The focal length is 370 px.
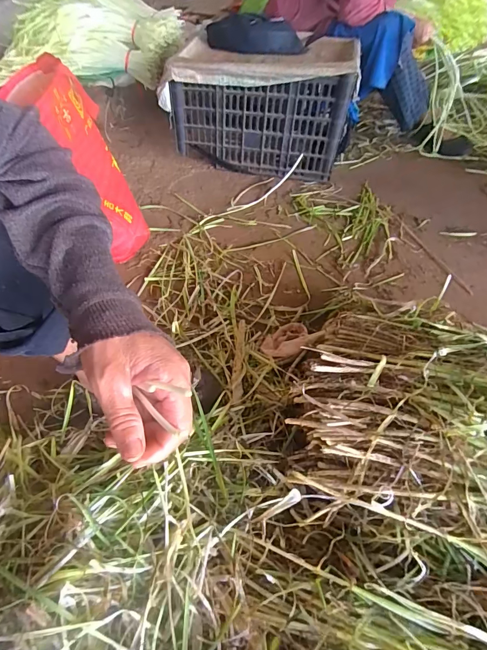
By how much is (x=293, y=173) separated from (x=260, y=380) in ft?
2.426

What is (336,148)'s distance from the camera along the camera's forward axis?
1.092m

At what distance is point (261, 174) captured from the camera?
116.0 centimetres

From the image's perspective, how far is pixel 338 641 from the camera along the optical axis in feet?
1.381

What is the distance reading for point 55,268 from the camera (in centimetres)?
26.8

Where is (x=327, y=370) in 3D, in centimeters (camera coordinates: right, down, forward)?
(11.6, 6.4, 53.9)

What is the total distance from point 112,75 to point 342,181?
33.45 inches

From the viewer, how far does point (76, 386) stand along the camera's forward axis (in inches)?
22.68

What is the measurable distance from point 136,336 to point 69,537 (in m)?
0.341

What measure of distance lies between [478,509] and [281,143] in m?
0.997

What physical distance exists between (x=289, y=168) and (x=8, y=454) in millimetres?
1043

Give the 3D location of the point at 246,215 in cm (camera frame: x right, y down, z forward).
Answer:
(0.3, -30.9, 103.0)

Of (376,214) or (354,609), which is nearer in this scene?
(354,609)

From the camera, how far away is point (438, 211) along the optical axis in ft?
3.586

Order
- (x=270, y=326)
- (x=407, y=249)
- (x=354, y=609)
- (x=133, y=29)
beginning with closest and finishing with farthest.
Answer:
1. (x=354, y=609)
2. (x=270, y=326)
3. (x=407, y=249)
4. (x=133, y=29)

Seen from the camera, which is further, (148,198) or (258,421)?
(148,198)

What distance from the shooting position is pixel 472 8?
6.715ft

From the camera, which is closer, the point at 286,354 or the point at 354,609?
the point at 354,609

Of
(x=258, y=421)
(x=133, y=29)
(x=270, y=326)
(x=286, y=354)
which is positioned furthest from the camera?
(x=133, y=29)

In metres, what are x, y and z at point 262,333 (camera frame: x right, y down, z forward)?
(0.033, 0.017, 0.751)

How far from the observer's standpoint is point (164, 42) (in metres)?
1.162

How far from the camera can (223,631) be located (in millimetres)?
425

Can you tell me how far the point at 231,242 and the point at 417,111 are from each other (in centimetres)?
82.5
